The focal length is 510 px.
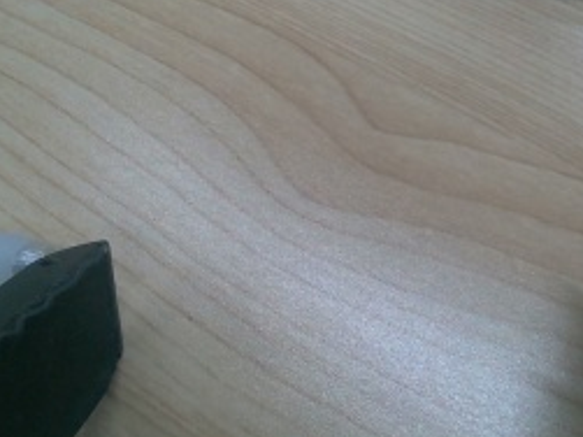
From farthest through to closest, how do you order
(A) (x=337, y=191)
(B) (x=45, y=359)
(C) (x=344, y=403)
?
(A) (x=337, y=191)
(C) (x=344, y=403)
(B) (x=45, y=359)

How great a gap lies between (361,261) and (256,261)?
2.2 cm

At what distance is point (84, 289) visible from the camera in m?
0.075

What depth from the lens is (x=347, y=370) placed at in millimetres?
94

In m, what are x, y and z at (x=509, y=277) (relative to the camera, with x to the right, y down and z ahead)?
(0.045, 0.012, 0.101)

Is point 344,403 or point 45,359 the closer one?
point 45,359

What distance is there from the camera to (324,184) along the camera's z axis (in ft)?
0.372

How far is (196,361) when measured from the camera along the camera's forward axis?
9.7 cm

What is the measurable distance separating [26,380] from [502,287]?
0.276ft

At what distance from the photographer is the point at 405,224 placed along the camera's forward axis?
10.7 cm

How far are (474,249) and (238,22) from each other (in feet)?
0.285

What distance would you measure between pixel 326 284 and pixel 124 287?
0.041 metres

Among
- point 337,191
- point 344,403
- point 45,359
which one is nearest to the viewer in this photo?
point 45,359

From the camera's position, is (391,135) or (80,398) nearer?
(80,398)

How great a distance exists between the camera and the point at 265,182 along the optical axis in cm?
11.4

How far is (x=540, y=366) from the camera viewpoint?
0.303ft

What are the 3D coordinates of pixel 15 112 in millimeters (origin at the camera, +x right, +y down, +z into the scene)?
(-67, -26, 128)

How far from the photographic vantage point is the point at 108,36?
138 mm

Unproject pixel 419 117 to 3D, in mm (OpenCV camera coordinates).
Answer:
(31, -24, 121)

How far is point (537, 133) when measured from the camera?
0.382 ft

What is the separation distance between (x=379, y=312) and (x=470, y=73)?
0.222 feet

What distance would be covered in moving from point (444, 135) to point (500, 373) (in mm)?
55

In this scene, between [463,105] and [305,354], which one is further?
[463,105]
